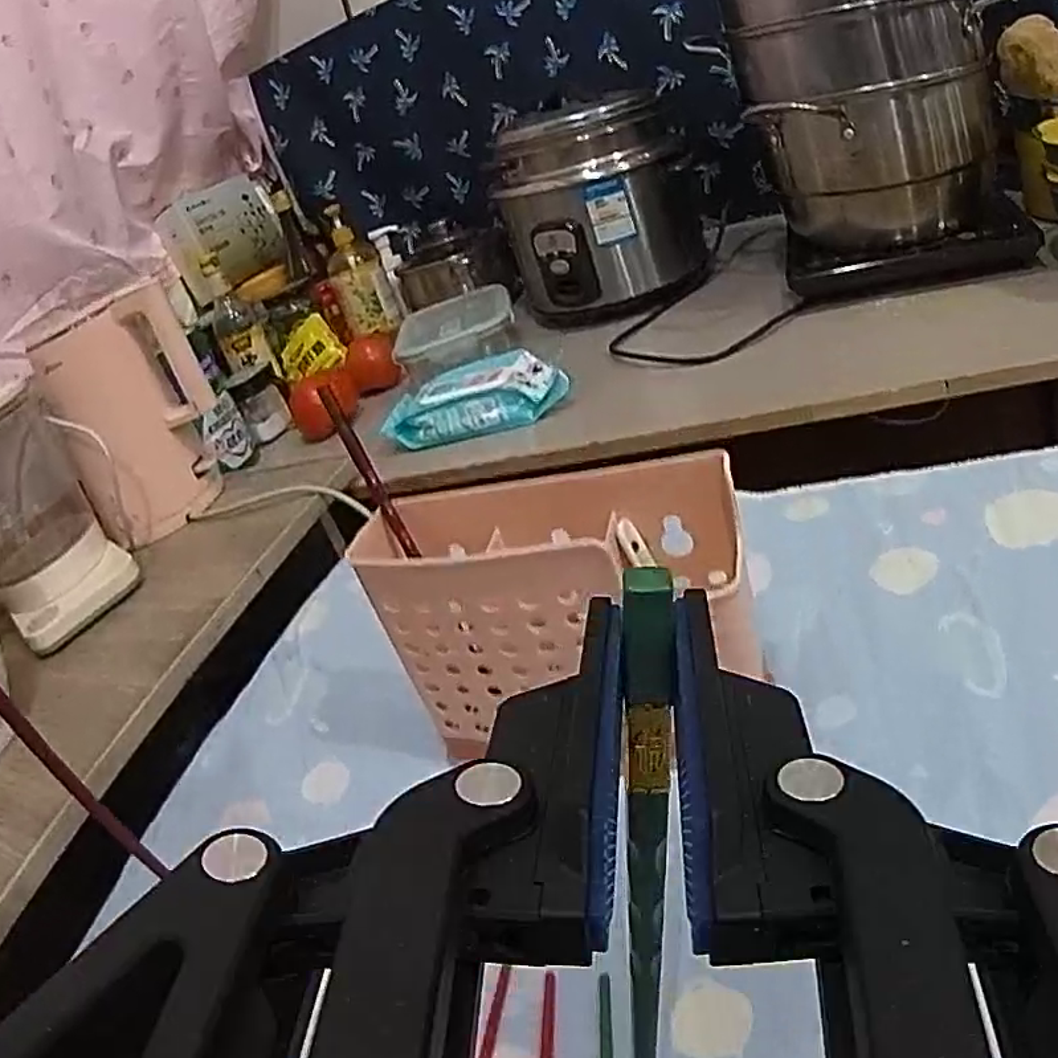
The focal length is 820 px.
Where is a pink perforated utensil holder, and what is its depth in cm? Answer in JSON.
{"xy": [486, 620], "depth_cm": 36.8}
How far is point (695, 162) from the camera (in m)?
1.201
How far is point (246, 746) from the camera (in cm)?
47.0
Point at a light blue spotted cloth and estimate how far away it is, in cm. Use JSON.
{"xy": [1053, 632], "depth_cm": 39.6}
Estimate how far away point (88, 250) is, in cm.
87.6
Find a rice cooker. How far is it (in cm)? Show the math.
Position in the image: (589, 184)
Endpoints: (563, 102), (636, 307)
Size in pixels = sqrt((636 - 563)^2 + (307 - 102)^2) = 218 px
Real size: about 25.9 cm
Depth = focal length * real size / size in pixels = 820 * 25.9 / 218 = 97.4 cm
